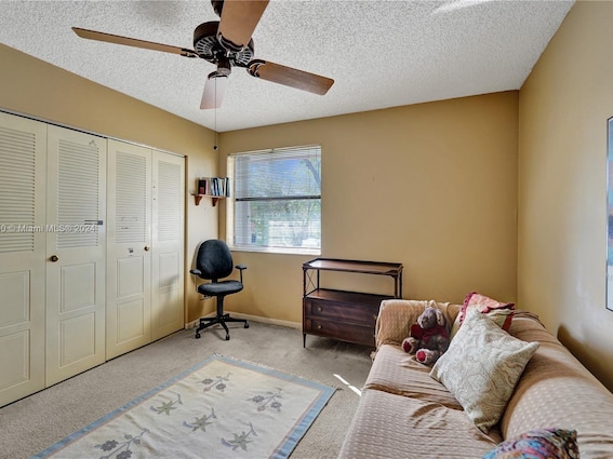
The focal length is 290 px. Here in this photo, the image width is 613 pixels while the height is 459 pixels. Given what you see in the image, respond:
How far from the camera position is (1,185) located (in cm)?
202

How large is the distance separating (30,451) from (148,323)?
4.91ft

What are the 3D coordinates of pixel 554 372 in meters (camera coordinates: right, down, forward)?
(1.01, 0.58, 1.21)

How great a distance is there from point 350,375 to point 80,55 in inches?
128

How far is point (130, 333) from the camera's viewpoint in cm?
292

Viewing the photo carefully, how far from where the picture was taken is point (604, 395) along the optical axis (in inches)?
40.3

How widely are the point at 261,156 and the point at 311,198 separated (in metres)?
0.92

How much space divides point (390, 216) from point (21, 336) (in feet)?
10.8

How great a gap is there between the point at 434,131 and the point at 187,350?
3.31 m

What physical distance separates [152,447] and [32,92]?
2.61 meters

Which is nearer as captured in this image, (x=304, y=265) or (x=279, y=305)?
(x=304, y=265)

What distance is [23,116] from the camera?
83.9 inches

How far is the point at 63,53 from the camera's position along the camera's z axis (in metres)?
2.10

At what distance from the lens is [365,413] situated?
1.35 m

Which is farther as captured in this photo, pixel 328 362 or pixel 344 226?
pixel 344 226

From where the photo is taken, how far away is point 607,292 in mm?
1280

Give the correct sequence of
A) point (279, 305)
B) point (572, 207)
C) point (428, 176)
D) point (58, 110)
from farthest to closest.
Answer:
point (279, 305) → point (428, 176) → point (58, 110) → point (572, 207)

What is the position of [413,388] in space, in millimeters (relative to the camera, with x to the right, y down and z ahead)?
(571, 850, 1578)

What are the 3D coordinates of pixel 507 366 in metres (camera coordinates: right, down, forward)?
(0.89, 0.61, 1.31)

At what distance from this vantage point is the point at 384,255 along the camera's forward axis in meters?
3.16

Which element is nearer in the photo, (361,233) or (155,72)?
(155,72)

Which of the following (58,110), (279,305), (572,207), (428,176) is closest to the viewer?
(572,207)

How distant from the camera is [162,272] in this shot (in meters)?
3.29
